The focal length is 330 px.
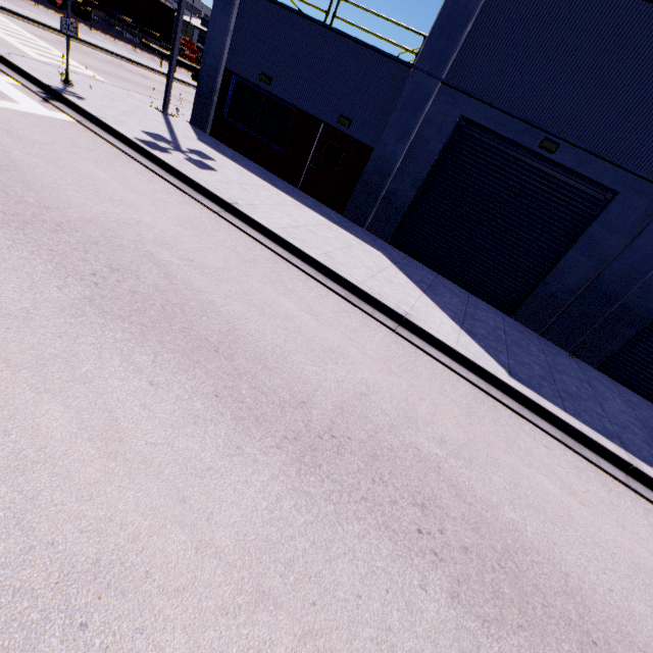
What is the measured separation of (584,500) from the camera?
5016 millimetres

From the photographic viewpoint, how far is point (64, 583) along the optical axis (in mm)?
2008

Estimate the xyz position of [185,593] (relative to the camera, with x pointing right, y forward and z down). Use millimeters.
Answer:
(-956, 2209, 1805)

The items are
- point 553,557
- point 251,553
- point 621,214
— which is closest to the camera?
point 251,553

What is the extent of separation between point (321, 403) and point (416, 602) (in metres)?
2.15

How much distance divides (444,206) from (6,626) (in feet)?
41.2

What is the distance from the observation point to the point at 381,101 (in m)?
10.8

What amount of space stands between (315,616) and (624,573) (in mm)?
4346

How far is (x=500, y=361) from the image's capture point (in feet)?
24.3

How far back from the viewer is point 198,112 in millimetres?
13539

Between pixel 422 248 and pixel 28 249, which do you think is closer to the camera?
pixel 28 249

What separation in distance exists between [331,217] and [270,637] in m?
10.9

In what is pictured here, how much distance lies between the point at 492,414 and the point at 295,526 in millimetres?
4455

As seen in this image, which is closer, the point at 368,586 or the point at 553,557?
the point at 368,586

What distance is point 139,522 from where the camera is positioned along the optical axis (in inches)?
94.8

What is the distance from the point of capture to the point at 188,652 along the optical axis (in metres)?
2.00

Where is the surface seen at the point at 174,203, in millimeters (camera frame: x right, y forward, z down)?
(-3381, 7285, -2743)

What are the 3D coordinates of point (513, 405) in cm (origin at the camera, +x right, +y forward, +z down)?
(366, 639, 155)

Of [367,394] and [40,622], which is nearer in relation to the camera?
[40,622]

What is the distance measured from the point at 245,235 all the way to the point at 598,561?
8120 mm

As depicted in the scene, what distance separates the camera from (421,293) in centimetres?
895

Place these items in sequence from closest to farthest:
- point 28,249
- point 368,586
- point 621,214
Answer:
point 368,586, point 28,249, point 621,214

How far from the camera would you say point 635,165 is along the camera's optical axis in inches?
345
